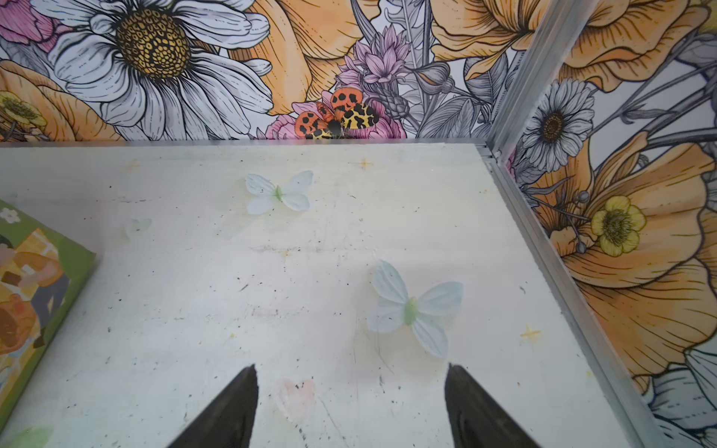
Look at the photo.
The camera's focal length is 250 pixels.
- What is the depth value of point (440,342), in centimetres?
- 25.5 centimetres.
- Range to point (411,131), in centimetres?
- Its depth is about 48.3 centimetres.
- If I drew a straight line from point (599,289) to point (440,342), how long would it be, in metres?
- About 0.236 metres apart.
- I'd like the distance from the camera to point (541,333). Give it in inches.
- It's about 10.3 inches away.
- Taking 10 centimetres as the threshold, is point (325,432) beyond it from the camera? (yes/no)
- Yes.
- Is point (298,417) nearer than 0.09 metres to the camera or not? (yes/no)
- No.
